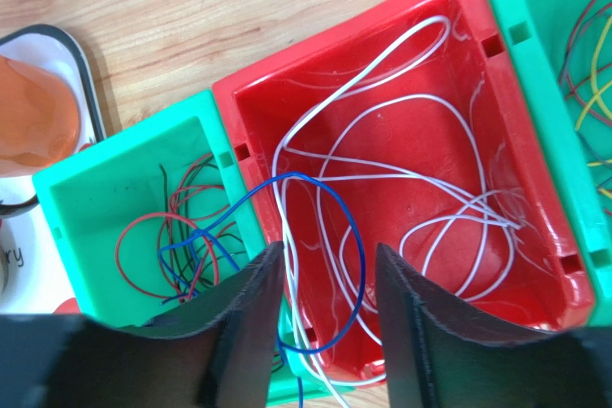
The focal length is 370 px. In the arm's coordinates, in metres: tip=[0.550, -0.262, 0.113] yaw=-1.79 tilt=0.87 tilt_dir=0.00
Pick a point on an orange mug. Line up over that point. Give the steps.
Orange mug: at (20, 102)
Going straight down, the gripper lands at: (359, 235)
Offset right in the image ≈ -0.218 m
Offset up in the image ≈ 0.082 m
Image right, in the arm's axes = (cos(yaw), sin(yaw)) = (cos(-1.79), sin(-1.79)) = (-0.217, -0.976)
Image up, in the arm's axes = (-sin(yaw), cos(yaw)) = (0.976, -0.217)
Move = offset right × image right + offset up × image up = -0.218 × (-0.217, -0.976) + 0.082 × (0.976, -0.217) = (0.127, 0.195) m
New position = tip + move = (0.550, -0.262) + (0.127, 0.195) = (0.677, -0.067) m
Distance to move = √(0.127² + 0.195²) = 0.233 m
Lined up to begin with (within 0.02 m)? 0.233 ≥ 0.02, so no
